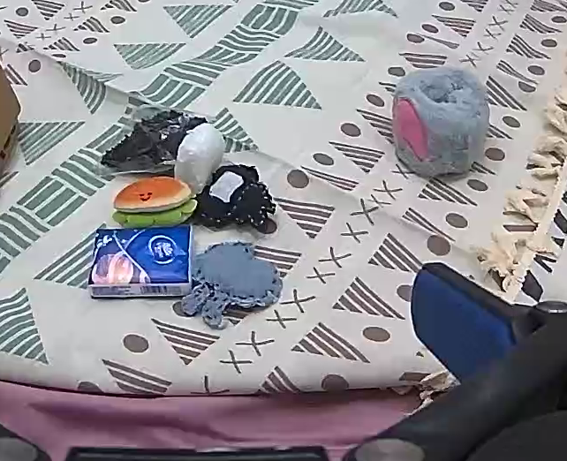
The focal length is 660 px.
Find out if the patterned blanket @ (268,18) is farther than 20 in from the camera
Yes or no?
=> yes
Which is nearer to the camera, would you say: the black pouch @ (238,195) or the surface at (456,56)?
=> black pouch @ (238,195)
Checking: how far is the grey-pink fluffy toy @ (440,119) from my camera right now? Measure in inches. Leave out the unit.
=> 19.6
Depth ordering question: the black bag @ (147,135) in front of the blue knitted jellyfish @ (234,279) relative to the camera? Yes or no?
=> no
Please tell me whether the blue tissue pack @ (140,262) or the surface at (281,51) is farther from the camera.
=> surface at (281,51)
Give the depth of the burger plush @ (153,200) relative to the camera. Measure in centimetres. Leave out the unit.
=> 47.4
